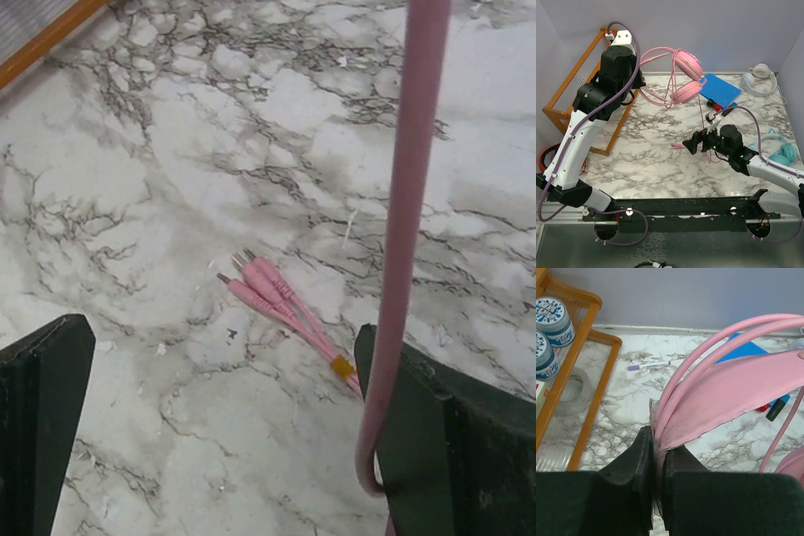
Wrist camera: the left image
gripper lateral delta to the plug near (283, 306): right 3.4 cm
remaining stroke from fingertips to the plug near (283, 306): 8.9 cm
